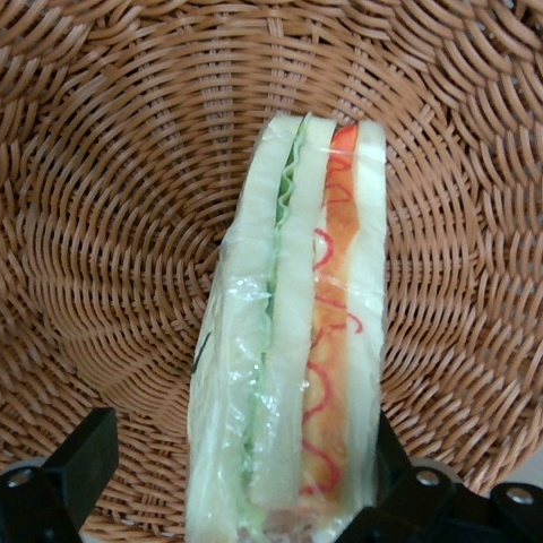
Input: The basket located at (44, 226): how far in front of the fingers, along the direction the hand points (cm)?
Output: 5.1 cm
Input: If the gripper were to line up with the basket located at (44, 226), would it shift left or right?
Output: Left
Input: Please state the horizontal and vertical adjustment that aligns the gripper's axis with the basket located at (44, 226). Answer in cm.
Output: Left: 9.4 cm, up: 6.8 cm
